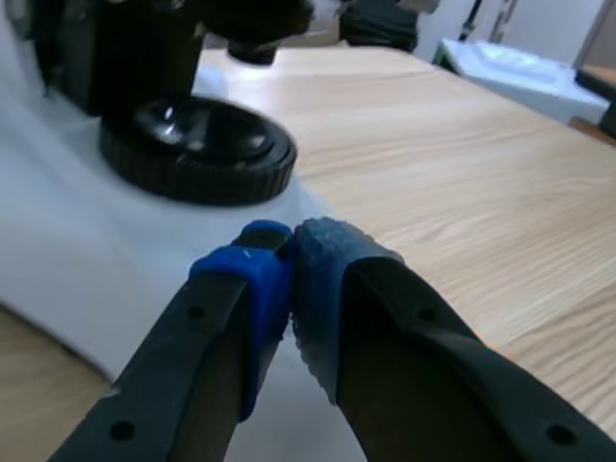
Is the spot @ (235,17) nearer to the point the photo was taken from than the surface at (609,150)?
Yes

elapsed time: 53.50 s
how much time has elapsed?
53.50 s

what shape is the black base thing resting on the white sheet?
round, like a disc

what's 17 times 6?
102

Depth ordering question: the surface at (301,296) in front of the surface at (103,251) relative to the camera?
Yes

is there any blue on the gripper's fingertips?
yes, there is

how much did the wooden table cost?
can't tell from the photo

